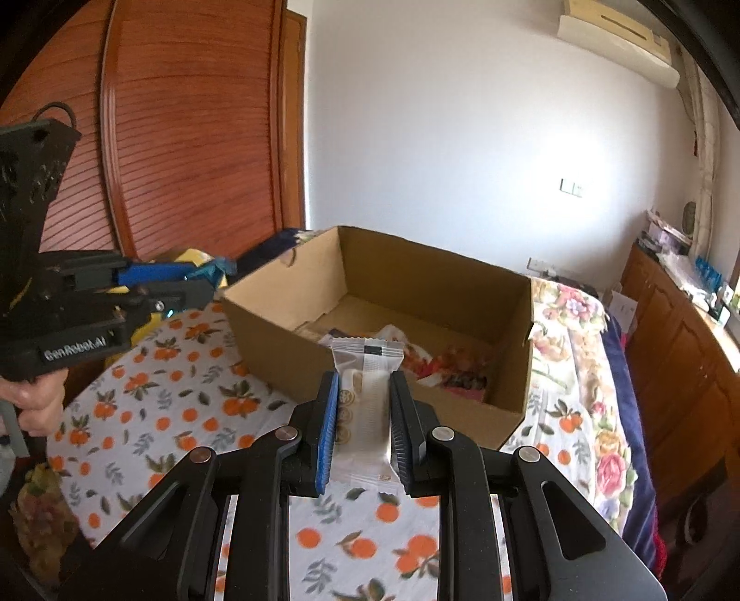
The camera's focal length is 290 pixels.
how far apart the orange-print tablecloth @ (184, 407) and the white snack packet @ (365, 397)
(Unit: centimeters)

29.7 cm.

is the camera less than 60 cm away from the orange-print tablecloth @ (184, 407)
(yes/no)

Yes.

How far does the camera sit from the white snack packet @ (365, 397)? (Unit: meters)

0.111 m.

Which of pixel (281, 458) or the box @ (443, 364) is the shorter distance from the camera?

Pixel (281, 458).

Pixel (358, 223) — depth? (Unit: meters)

2.162 m.

